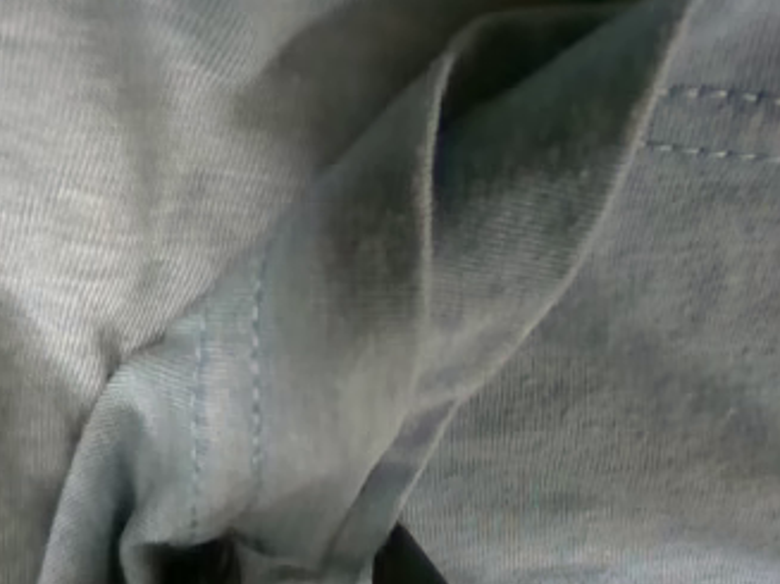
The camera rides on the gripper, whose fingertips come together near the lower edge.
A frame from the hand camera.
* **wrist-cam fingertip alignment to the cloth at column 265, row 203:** 0.4 centimeters to the left, 4.6 centimeters up
